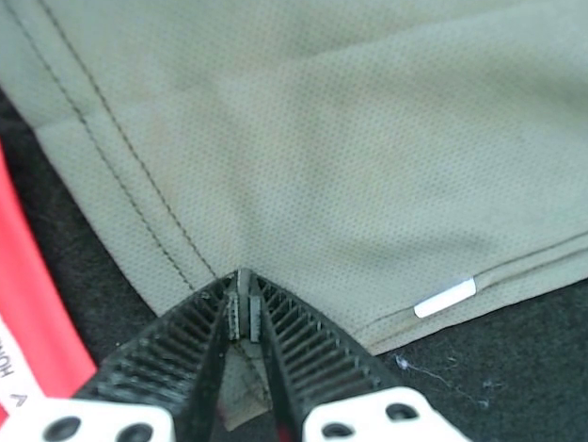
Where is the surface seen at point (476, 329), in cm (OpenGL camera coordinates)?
(6.3, -3.8, -15.2)

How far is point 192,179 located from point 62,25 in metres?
0.063

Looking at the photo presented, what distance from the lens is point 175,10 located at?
0.413 feet

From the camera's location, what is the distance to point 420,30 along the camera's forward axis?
0.455 feet

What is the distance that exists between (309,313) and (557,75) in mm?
113

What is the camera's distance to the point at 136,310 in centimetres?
14.5

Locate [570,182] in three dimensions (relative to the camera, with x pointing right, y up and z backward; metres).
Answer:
(0.096, 0.013, -0.152)

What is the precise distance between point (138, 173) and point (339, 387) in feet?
0.287

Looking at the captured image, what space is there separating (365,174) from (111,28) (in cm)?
9.4

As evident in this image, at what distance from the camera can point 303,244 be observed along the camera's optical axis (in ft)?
0.468

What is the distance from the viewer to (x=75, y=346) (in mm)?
126

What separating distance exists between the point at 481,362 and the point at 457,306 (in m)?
0.019

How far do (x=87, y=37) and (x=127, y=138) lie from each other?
0.034 metres

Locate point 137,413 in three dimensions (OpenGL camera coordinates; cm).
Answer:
(-3.0, -3.7, -8.2)

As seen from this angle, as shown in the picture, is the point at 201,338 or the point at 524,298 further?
the point at 524,298

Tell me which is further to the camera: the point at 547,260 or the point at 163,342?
the point at 547,260

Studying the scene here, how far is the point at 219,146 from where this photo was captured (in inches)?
5.40

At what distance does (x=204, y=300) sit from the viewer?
0.126 m

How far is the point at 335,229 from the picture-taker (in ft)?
0.466

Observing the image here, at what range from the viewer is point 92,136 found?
13.4 cm
